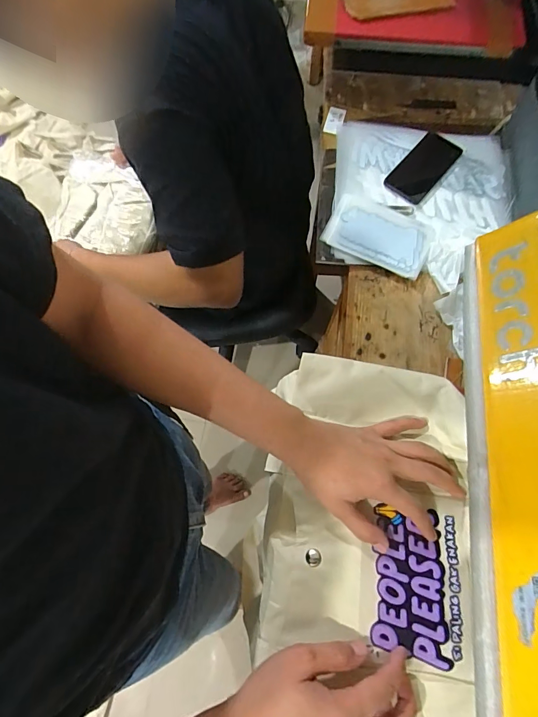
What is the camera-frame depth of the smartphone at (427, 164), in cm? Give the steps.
Edge pixels: (449, 140), (397, 196)
Physical size parallel to the image plane ≈ 13.5 cm
Size in pixels = √((449 − 397)² + (196 − 140)²) = 76 px
Focal length ≈ 380 px
Depth = focal length × physical size ÷ size in pixels = 380 × 13.5 ÷ 76 = 67.5 cm
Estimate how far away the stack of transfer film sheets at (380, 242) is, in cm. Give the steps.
Edge pixels: (327, 222), (426, 259)
Physical size parallel to the image plane ≈ 17.5 cm
Size in pixels = √((426 − 327)² + (259 − 222)²) = 106 px
Depth = focal length × physical size ÷ size in pixels = 380 × 17.5 ÷ 106 = 62.7 cm
